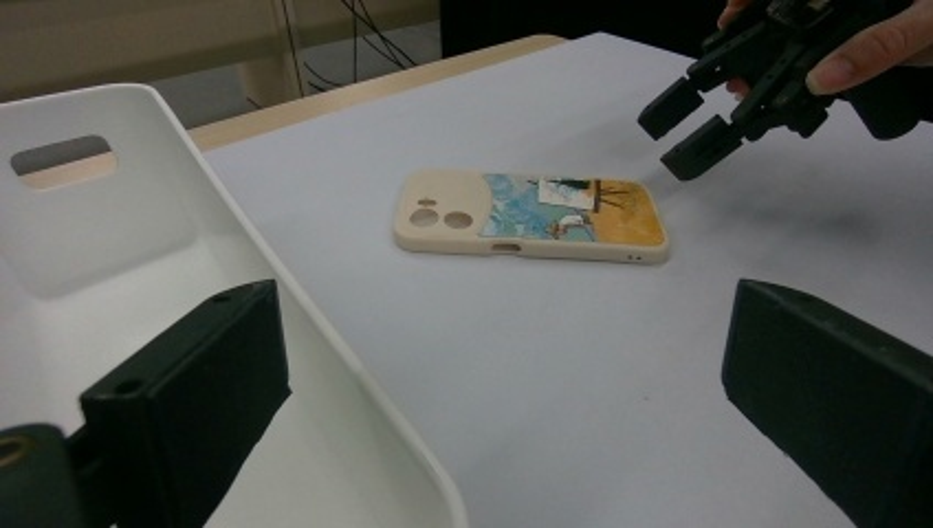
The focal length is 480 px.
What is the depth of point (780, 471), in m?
0.19
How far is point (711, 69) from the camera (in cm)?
31.0
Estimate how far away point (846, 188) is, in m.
0.36
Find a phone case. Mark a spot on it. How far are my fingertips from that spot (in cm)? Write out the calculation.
Where the fingertips would meet: pixel (505, 296), depth ≈ 11.4 cm
Phone case: pixel (474, 214), depth ≈ 30.3 cm
Forward = object depth - fingertip depth = 30.3 - 11.4 = 18.9 cm
Right of the fingertips ≈ -0.4 cm
Down from the fingertips ≈ -3.9 cm
Straight-line distance = sqrt(forward^2 + right^2 + down^2) = sqrt(18.9^2 + (-0.4)^2 + (-3.9)^2) = 19.3 cm
